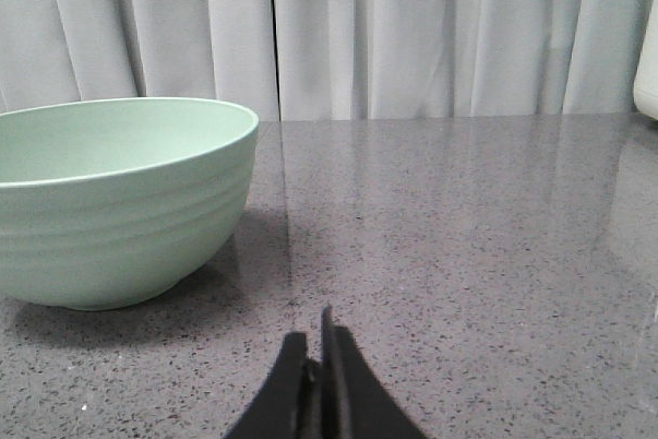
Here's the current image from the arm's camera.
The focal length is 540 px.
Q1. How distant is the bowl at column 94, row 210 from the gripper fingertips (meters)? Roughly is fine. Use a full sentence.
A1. From the end effector fingertips to the bowl at column 94, row 210 it is 0.16 m.

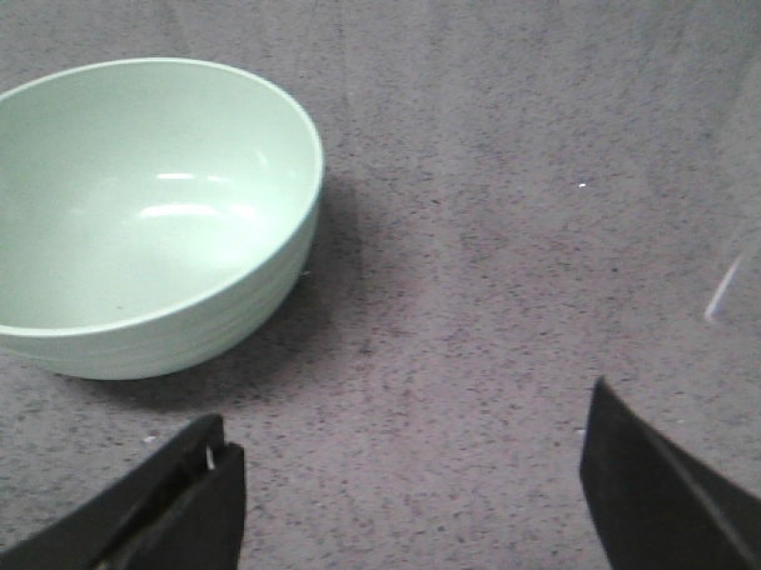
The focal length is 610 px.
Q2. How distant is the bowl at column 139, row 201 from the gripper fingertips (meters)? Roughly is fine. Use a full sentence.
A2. From the end effector fingertips to the bowl at column 139, row 201 it is 0.32 m.

